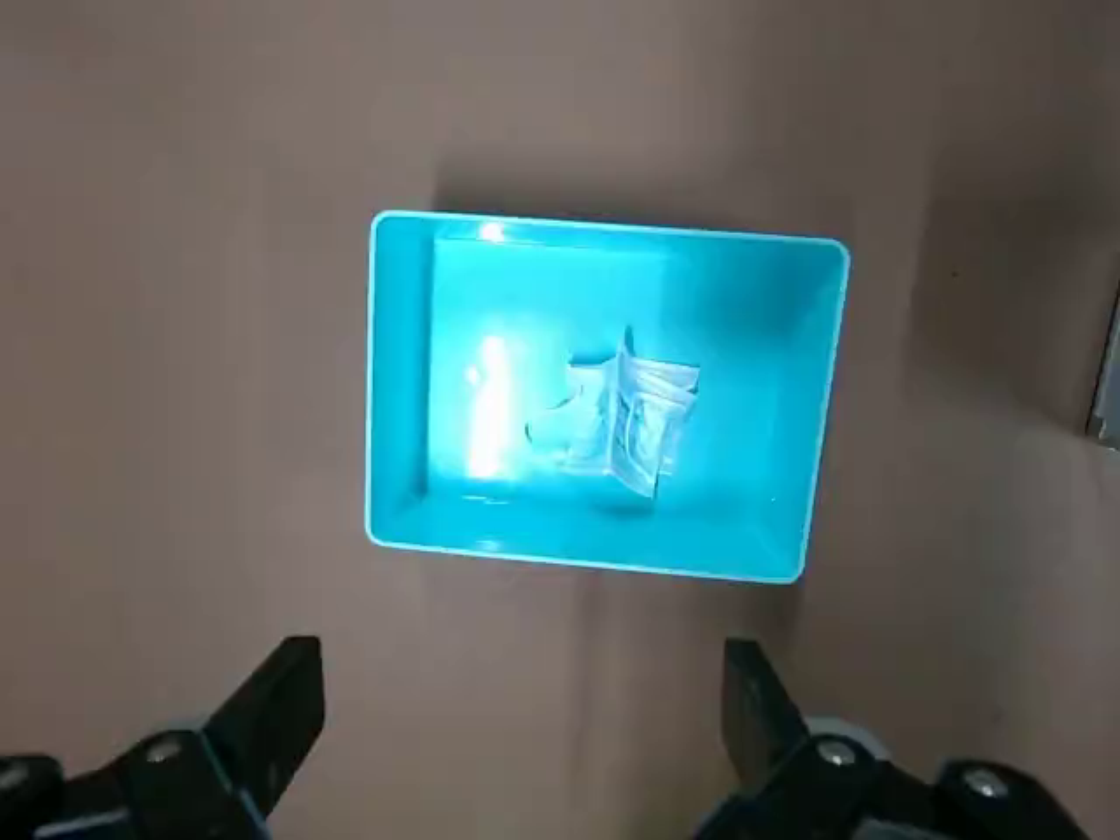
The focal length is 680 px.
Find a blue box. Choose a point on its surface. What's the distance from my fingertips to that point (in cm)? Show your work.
Where the fingertips would meet: pixel (527, 650), depth: about 15.6 cm
Blue box: pixel (483, 301), depth: about 57.0 cm
Forward = object depth - fingertip depth = 57.0 - 15.6 = 41.4 cm
Right of the fingertips: about -5.8 cm
Down from the fingertips: about -15.8 cm
Total distance = sqrt(forward^2 + right^2 + down^2) = sqrt(41.4^2 + (-5.8)^2 + (-15.8)^2) = 44.7 cm
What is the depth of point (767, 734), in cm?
10.6
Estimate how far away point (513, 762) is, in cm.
64.5
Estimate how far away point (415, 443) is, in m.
0.582
